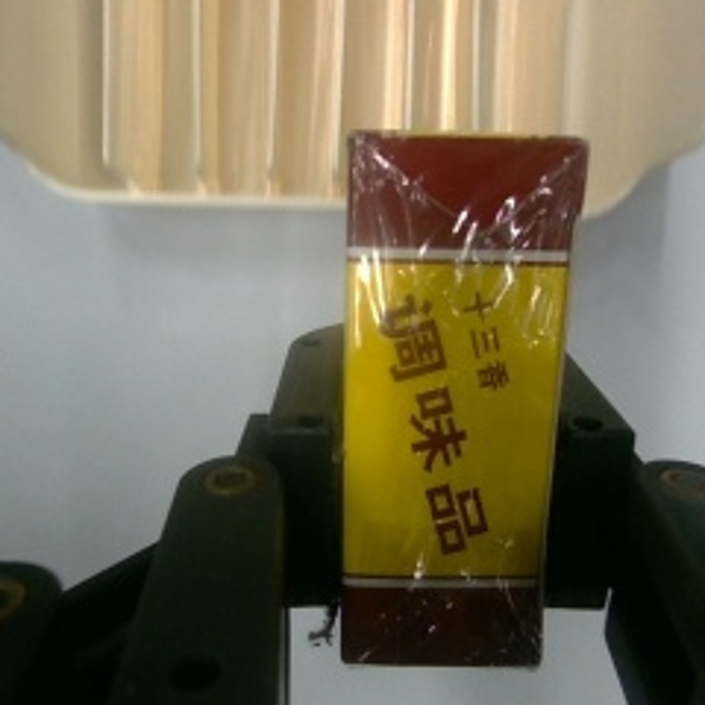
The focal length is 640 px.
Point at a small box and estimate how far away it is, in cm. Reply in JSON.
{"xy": [456, 398], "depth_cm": 7.6}
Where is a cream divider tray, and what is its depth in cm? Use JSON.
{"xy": [324, 101], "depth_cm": 27.7}
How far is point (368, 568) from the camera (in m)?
0.079
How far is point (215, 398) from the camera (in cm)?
29.1
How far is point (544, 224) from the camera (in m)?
0.073
